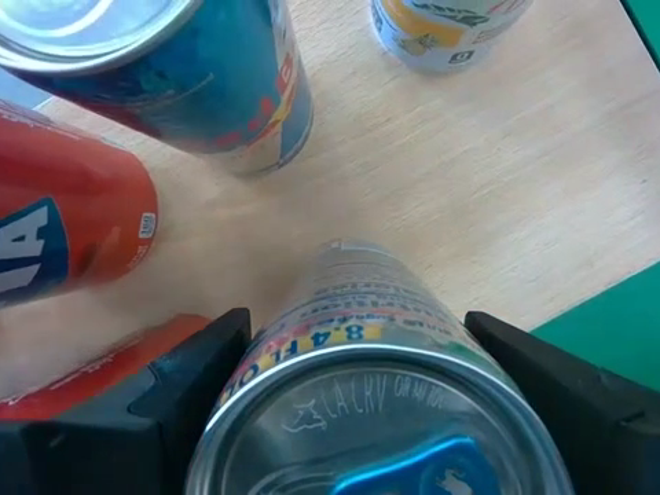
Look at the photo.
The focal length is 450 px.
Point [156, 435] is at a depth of 2.2 inches.
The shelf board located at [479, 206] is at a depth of 7.7 inches.
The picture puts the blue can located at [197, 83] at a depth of 3.1 inches.
